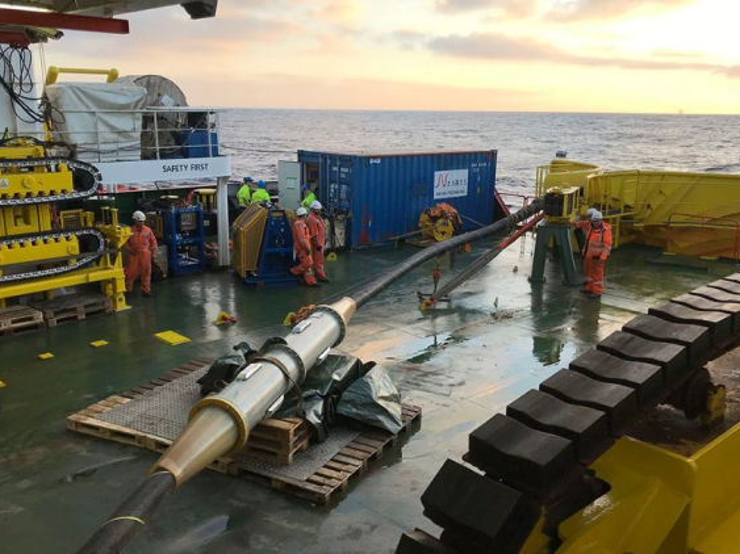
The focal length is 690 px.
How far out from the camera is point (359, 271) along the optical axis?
52.7 ft

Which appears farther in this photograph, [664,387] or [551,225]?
[551,225]

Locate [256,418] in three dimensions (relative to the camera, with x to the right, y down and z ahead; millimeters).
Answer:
(-927, 1159, 5641)

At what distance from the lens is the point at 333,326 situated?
7387mm

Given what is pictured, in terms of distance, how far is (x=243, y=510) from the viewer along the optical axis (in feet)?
20.9

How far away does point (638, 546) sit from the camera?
394 cm

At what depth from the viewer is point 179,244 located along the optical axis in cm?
1516

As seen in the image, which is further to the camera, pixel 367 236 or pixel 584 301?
pixel 367 236

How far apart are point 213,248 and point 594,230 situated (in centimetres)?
876

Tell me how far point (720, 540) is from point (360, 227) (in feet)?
47.5

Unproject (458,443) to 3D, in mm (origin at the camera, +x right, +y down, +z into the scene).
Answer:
(980, 1850, 7636)

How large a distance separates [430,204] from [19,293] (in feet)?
37.5

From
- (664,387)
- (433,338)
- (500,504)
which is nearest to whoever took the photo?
(500,504)

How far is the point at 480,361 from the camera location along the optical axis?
1010 centimetres

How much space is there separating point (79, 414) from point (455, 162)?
46.5 ft

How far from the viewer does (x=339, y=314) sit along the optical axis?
24.7ft

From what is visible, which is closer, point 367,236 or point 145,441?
point 145,441

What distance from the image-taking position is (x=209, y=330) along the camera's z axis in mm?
11641

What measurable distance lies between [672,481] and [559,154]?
19882 millimetres

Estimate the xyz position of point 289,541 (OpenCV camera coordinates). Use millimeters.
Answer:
(-689, 2277, 5913)

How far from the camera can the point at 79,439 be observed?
307 inches

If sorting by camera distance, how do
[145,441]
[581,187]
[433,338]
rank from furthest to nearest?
1. [581,187]
2. [433,338]
3. [145,441]

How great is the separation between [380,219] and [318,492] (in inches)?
498
